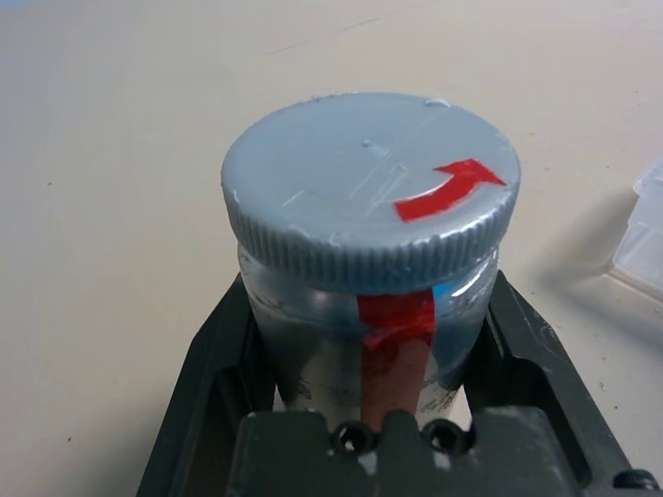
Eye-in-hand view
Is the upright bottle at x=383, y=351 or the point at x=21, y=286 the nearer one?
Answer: Closer: the upright bottle at x=383, y=351
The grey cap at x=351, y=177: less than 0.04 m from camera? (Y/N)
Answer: N
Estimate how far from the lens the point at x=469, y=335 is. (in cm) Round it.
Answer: The camera is 8 cm from the point at x=469, y=335.
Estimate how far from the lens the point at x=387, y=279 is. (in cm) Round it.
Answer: Depth: 6 cm.
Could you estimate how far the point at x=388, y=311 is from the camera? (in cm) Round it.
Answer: 7 cm, roughly.
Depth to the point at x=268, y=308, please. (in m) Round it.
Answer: Somewhere near 0.07 m.
